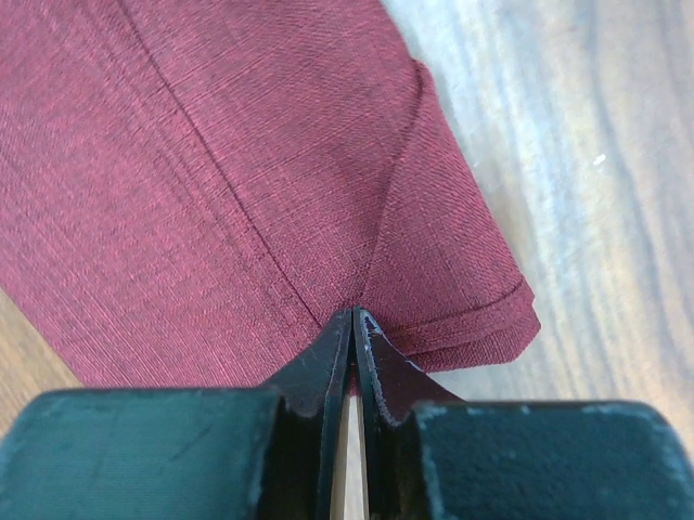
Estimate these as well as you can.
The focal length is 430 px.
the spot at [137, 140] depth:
142 millimetres
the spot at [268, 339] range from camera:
157 millimetres
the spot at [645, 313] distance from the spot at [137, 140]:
183 millimetres
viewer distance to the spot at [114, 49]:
133 millimetres
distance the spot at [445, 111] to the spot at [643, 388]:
122 millimetres
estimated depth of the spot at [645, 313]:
145 millimetres
